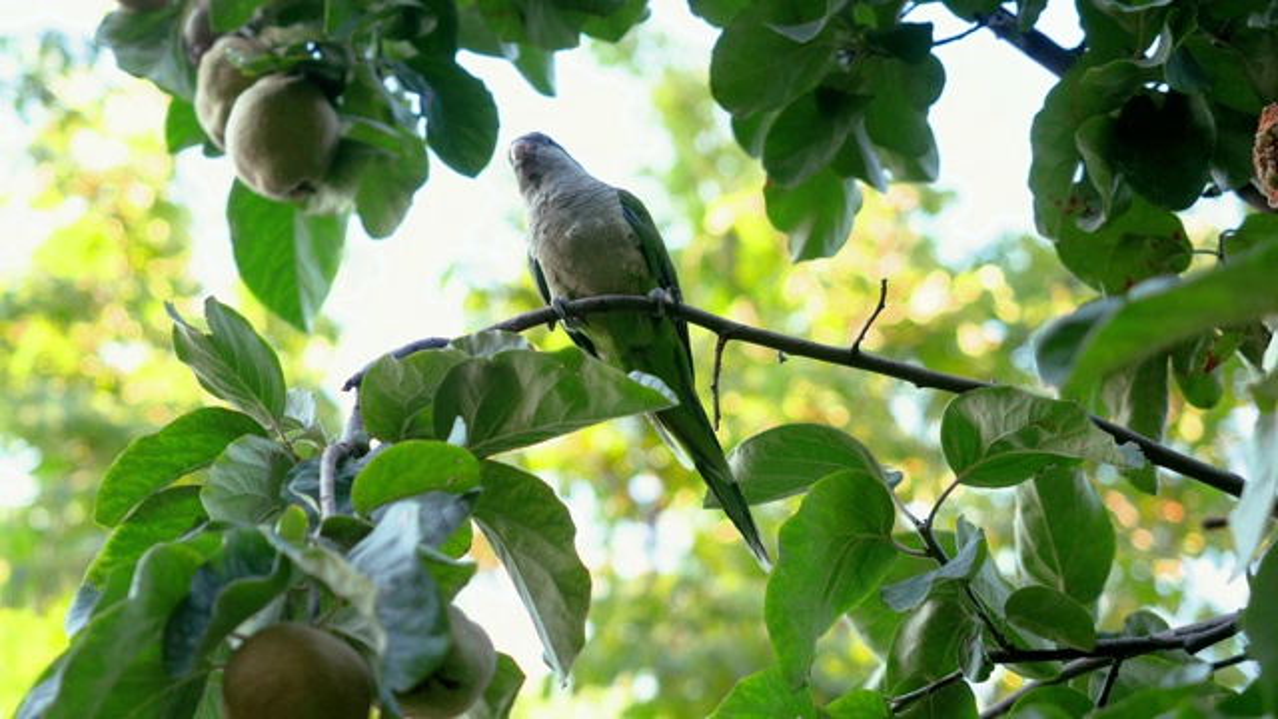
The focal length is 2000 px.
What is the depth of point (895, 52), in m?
0.996
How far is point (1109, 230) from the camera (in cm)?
98.6
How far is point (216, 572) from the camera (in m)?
0.684
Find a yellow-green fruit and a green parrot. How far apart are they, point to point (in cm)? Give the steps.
Yellow-green fruit: at (282, 136), depth ≈ 99.6 cm
Green parrot: at (622, 264), depth ≈ 125.3 cm
Gap in the image plane ≈ 17.5 cm
Depth gap = 125.3 - 99.6 = 25.7 cm
Distance = √(gap in the image plane² + depth gap²) = √(17.5² + 25.7²) = 31.1 cm
